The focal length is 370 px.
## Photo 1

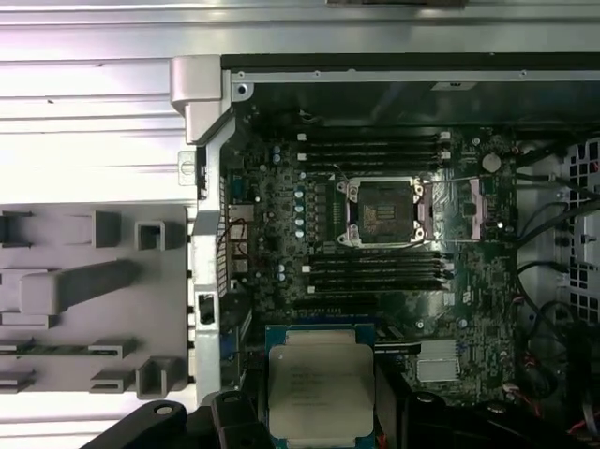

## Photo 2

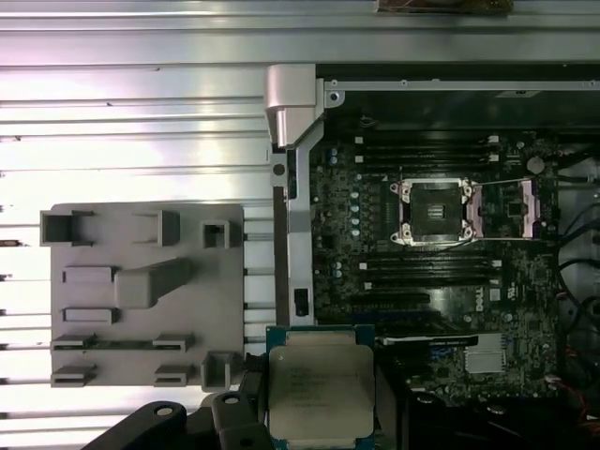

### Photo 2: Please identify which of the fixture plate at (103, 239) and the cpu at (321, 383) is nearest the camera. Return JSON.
{"result": "cpu"}

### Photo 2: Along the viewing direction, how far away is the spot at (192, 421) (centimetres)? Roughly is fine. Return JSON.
{"result_cm": 10}

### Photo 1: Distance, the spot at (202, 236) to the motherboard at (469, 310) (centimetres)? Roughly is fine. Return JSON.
{"result_cm": 30}

